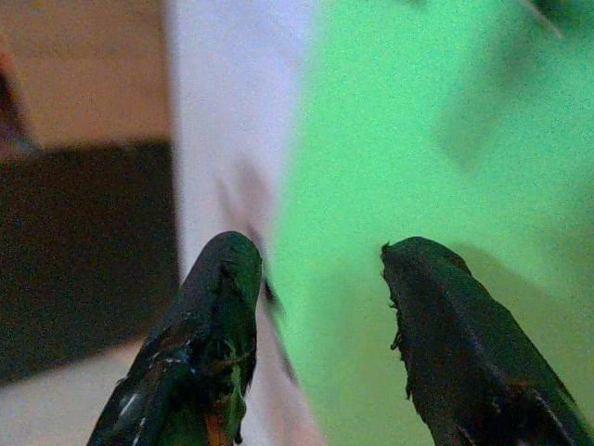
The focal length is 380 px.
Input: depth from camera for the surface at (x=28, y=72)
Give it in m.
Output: 0.403
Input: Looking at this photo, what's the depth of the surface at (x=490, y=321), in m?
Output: 0.064
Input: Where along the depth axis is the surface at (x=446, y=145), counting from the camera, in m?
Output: 0.102
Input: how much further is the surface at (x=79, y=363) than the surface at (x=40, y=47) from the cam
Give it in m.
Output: 0.478
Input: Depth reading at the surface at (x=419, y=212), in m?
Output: 0.116
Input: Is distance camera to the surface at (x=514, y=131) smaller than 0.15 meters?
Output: Yep.
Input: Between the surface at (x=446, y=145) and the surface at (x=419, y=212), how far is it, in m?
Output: 0.023
